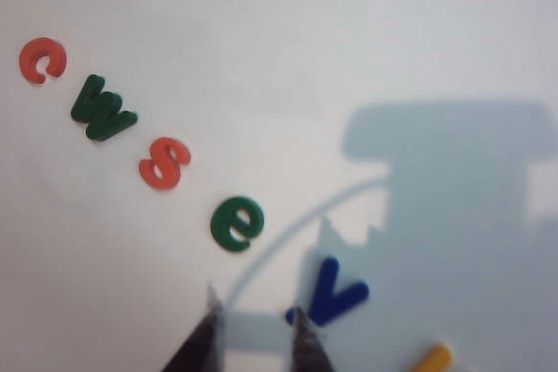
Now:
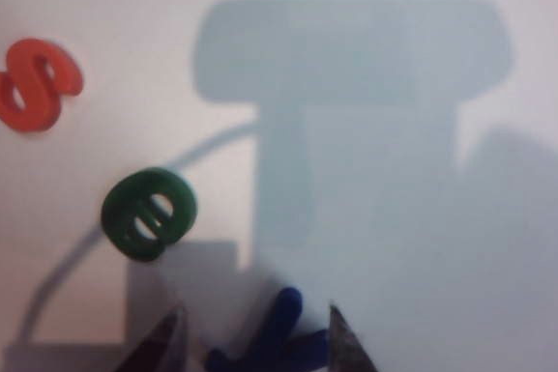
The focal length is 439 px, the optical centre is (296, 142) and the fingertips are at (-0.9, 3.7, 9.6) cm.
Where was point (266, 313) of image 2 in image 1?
[318, 276]
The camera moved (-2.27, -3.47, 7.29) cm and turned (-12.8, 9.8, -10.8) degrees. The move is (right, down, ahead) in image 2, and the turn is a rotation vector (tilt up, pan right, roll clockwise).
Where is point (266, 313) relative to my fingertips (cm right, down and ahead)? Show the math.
Same point in image 1: (318, 276)
Lens distortion: small
With the camera's turn undone = (318, 276) rotated by (12.8, -9.8, 10.8) degrees = (228, 170)
Parallax in y = 170 − 313 = -143 px
Pixels from centre = 170 − 142 = 28 px
Depth = (focal length × move down − pixels from centre × move ahead) ÷ parallax = (439 × (-3.47) − 28 × 7.29) ÷ (-143) = (-1523.33 − 204.12) ÷ (-143) = -1727.45 ÷ (-143) = 12.1 cm
Right of the camera = (x − centre x) × depth ÷ focal length = (266 − 296) × 12.1 ÷ 439 = -0.8 cm
Down from the camera = (y − centre y) × depth ÷ focal length = (313 − 142) × 12.1 ÷ 439 = 4.7 cm
From the fingertips = (right, down, depth) − fingertips = (-0.8, 4.7, 12.1) − (-0.9, 3.7, 9.6) = (0.1, 1.0, 2.5) cm
If I closed now, would that point be between the fingertips? no
